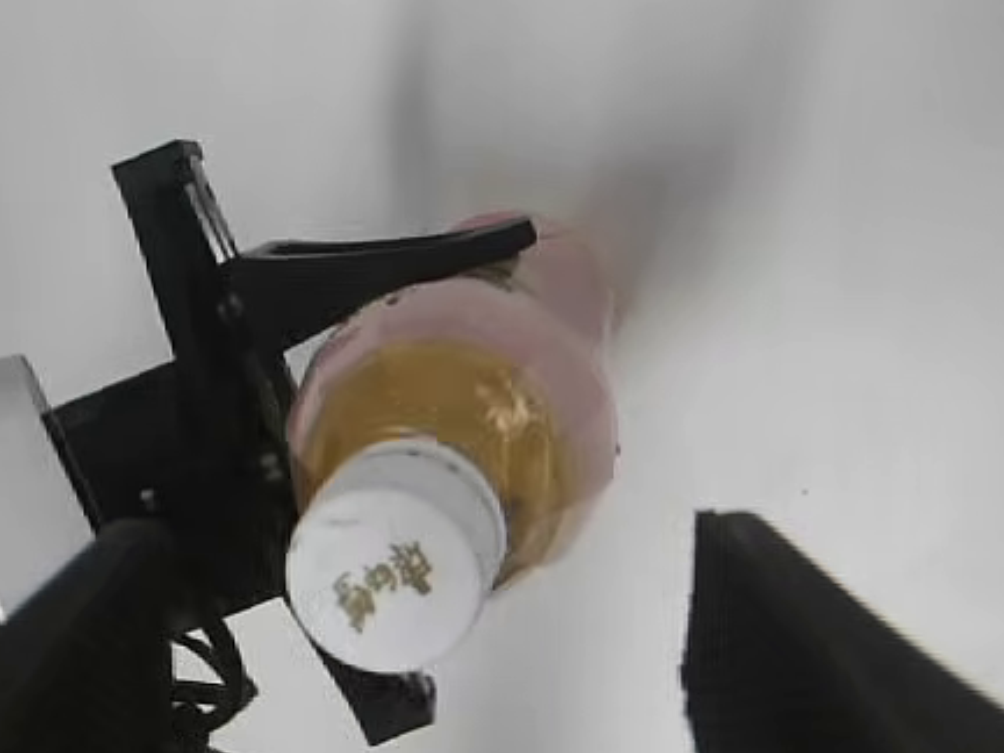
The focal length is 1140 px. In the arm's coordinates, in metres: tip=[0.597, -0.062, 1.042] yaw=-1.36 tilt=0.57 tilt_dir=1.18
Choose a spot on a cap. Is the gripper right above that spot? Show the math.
Cap: at (398, 542)
Spot straight below the gripper: (813, 353)
Gap right in the picture ≈ -0.025 m
Gap up in the picture ≈ -0.006 m
Picture right, in the arm's axes = (cos(yaw), sin(yaw)) = (cos(-1.36), sin(-1.36)) = (0.209, -0.978)
Picture up, in the arm's axes = (-sin(yaw), cos(yaw)) = (0.978, 0.209)
Move = gap right * picture right + gap up * picture up = -0.025 * (0.209, -0.978) + (-0.006) * (0.978, 0.209) = (-0.011, 0.023) m
New position = tip + move = (0.597, -0.062) + (-0.011, 0.023) = (0.586, -0.039) m
Length of the move = sqrt((-0.011)^2 + 0.023^2) = 0.025 m
Lined up (within 0.02 m)? 0.025 >= 0.02, so no
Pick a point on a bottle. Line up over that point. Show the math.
Bottle: at (440, 519)
Spot straight below the gripper: (813, 353)
Gap right in the picture ≈ -0.019 m
Gap up in the picture ≈ -0.002 m
Picture right, in the arm's axes = (cos(yaw), sin(yaw)) = (cos(-1.36), sin(-1.36)) = (0.209, -0.978)
Picture up, in the arm's axes = (-sin(yaw), cos(yaw)) = (0.978, 0.209)
Move = gap right * picture right + gap up * picture up = -0.019 * (0.209, -0.978) + (-0.002) * (0.978, 0.209) = (-0.006, 0.018) m
New position = tip + move = (0.597, -0.062) + (-0.006, 0.018) = (0.591, -0.044) m
Length of the move = sqrt((-0.006)^2 + 0.018^2) = 0.019 m
Already lined up (within 0.02 m)? 0.019 < 0.02, so yes
